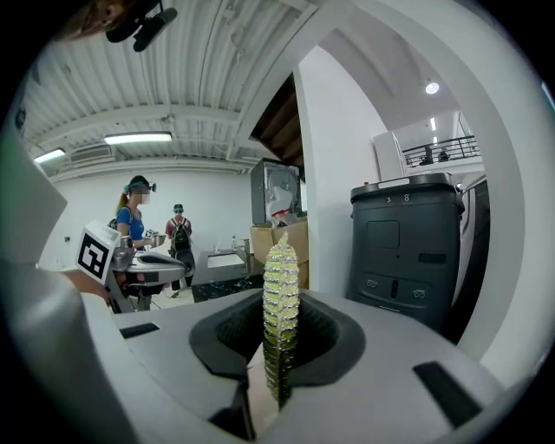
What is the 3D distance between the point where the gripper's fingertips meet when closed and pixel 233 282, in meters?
0.74

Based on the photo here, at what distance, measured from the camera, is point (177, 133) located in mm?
1837

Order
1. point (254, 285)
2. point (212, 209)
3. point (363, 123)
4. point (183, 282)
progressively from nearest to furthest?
point (254, 285) → point (363, 123) → point (183, 282) → point (212, 209)

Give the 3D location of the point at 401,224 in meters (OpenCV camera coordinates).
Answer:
(0.531, 0.002, 0.462)

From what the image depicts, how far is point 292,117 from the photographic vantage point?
1664 mm

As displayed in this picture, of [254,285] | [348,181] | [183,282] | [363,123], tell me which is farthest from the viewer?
[183,282]

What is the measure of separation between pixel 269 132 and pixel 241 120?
0.56m

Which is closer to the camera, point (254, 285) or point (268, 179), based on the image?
point (254, 285)

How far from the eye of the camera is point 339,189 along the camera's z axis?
91.4cm

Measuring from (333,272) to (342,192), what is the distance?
1.935ft

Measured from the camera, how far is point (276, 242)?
0.78 metres

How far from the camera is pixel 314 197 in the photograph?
811 millimetres

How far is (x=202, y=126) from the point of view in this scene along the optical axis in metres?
1.88

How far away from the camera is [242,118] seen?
1604 millimetres

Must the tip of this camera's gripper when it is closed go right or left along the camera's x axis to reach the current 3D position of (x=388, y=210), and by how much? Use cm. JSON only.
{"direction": "right", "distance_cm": 50.6}

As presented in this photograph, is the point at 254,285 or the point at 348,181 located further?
the point at 348,181

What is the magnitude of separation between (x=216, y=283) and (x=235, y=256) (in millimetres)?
645

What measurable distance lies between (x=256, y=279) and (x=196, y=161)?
3.00m

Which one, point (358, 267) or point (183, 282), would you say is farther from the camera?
point (183, 282)

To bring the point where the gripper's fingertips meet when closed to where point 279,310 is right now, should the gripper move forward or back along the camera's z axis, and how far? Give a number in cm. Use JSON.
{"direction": "back", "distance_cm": 4.4}

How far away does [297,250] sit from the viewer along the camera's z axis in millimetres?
835

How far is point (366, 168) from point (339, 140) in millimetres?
498

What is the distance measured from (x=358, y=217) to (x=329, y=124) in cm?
84.1

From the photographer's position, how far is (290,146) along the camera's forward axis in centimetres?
219.4

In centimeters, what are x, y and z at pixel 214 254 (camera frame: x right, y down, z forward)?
(-73.1, 34.2, 134.9)

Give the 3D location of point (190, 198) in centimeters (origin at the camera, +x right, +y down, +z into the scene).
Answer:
(-215.1, -61.0, 275.1)

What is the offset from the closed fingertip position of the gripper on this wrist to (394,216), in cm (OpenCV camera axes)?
(52.1, -8.6, 38.2)
